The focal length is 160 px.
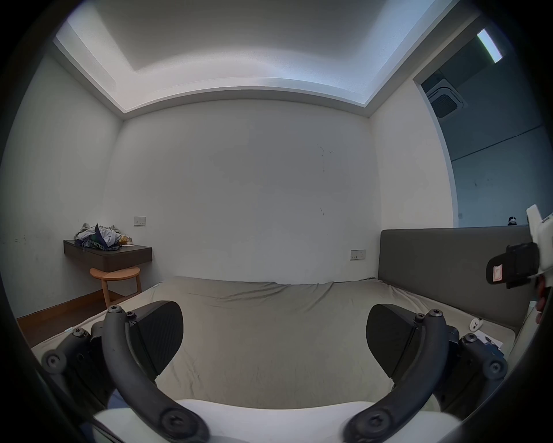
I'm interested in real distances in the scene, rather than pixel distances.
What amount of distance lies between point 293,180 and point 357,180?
26.25 inches

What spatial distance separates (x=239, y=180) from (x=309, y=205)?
25.97 inches

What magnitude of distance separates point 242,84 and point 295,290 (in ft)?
6.886

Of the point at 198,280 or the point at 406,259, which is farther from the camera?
the point at 198,280

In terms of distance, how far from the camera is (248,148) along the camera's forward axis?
4.657 ft

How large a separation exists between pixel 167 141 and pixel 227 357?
1905 millimetres

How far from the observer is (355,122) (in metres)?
1.536

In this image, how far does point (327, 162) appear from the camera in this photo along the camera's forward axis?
1.477 m

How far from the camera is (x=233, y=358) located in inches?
17.80

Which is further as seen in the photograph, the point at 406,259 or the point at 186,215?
the point at 186,215

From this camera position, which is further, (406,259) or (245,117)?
(245,117)

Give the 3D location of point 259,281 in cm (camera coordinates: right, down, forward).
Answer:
(-14.8, 51.8, 136.9)

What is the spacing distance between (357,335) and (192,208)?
1.511 m

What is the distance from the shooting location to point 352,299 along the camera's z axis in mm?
1002

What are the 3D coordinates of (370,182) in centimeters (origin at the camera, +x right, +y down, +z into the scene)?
(98.1, -42.1, 150.5)

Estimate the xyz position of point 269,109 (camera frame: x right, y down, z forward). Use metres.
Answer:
(-0.075, -1.183, 1.459)

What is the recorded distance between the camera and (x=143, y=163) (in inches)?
52.04

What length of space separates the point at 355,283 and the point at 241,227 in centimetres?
116.2

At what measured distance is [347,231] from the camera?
145.6 cm

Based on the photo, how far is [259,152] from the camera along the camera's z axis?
142.6cm

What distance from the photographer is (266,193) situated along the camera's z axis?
4.635 ft
